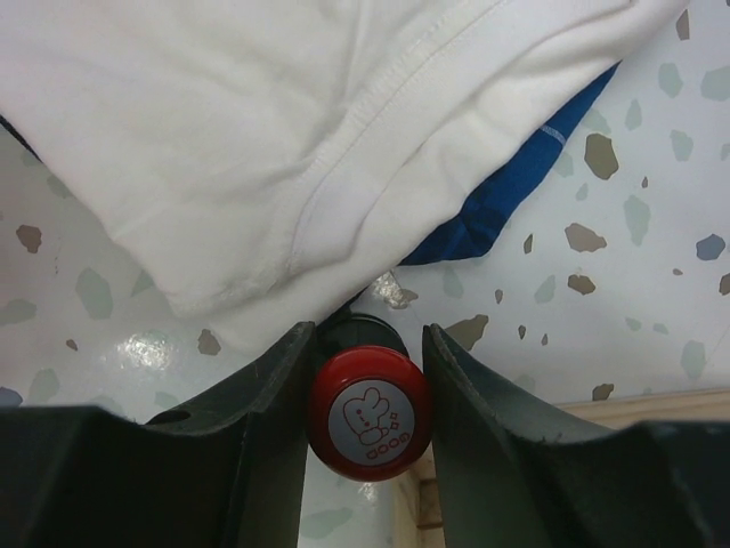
Q: In terms of distance from the camera, does the spot at pixel (326, 222) exceed the spot at pixel (629, 234)?
A: Yes
B: No
A: B: No
Q: Depth check: which is nearer the camera, the spot at pixel (632, 288) or the spot at pixel (187, 45)?
A: the spot at pixel (187, 45)
B: the spot at pixel (632, 288)
A: A: the spot at pixel (187, 45)
Q: Depth reading at the spot at pixel (134, 24)?
A: 42.8 cm
B: 14.3 cm
C: 24.7 cm
A: B: 14.3 cm
Q: What's the z-distance of the spot at pixel (46, 144) from the camera?
A: 3.7 cm
B: 14.0 cm
C: 5.8 cm
D: 9.0 cm
A: B: 14.0 cm
